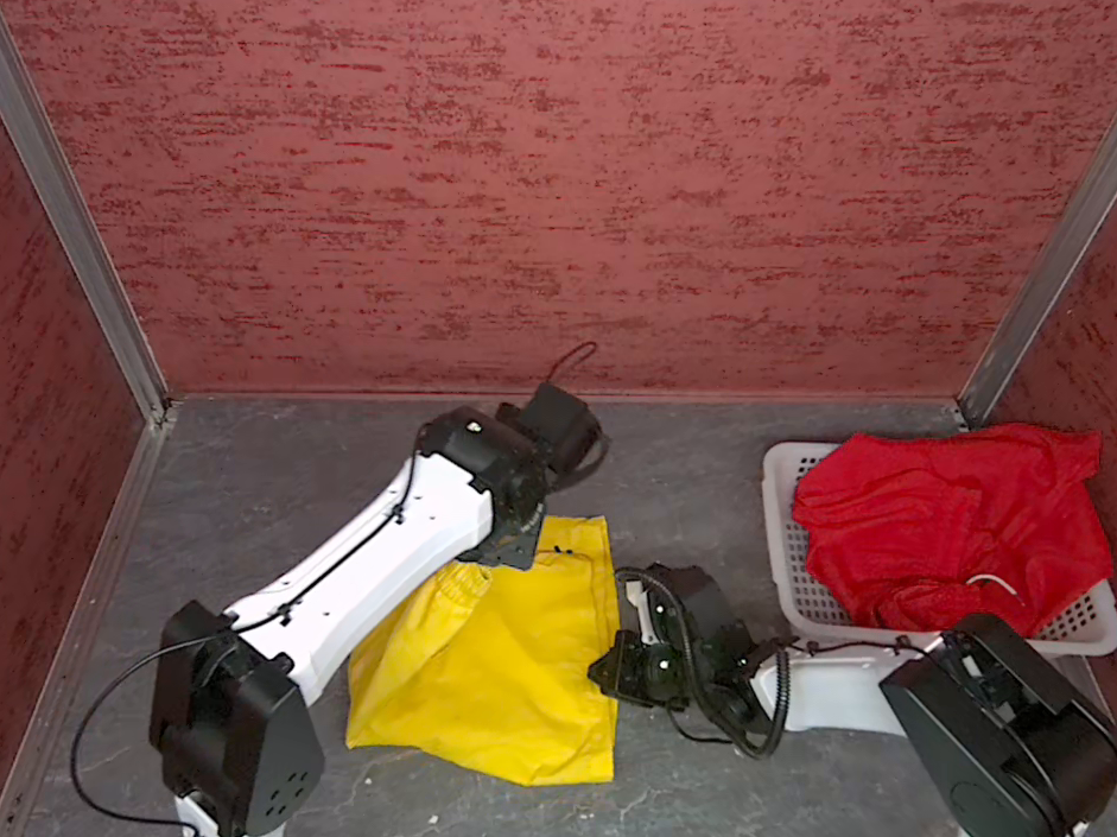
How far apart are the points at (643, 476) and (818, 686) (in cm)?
53.5
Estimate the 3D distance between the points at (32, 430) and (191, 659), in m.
0.64
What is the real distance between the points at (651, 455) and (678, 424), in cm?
7.8
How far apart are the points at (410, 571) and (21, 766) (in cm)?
66.3
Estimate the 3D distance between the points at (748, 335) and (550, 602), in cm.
47.5
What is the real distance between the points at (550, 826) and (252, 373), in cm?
75.9
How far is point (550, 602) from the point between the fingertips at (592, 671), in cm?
9.6
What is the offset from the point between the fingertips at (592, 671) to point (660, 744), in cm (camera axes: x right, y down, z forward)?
6.9, 6.8, -4.7
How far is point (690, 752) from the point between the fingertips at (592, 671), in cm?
13.5
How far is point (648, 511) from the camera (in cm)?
113.4
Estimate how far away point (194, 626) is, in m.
0.49
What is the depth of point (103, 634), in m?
1.02
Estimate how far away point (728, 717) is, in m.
0.72
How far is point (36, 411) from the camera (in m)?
0.98
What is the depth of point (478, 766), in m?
0.89
